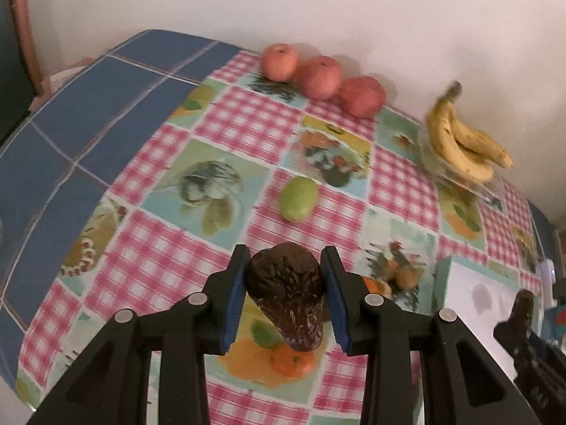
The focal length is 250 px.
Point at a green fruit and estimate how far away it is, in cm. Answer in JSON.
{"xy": [299, 195], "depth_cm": 25.3}
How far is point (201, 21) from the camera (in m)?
0.438
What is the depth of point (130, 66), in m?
0.371
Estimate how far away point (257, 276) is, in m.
0.095
